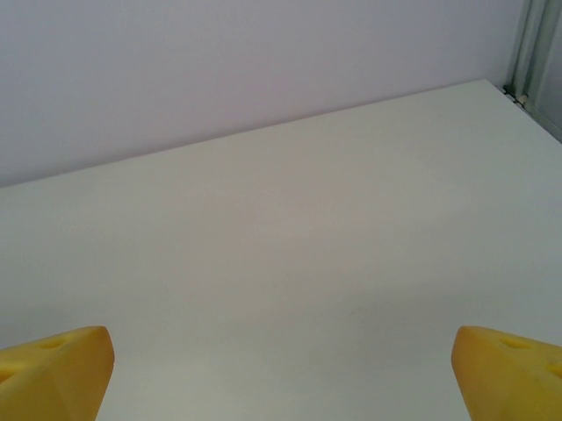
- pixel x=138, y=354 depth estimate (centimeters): 32.9
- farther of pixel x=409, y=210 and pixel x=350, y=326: pixel x=409, y=210
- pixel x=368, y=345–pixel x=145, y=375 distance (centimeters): 20.3
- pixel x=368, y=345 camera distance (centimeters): 28.7
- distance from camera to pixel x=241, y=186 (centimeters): 48.2
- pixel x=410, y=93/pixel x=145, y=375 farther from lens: pixel x=410, y=93
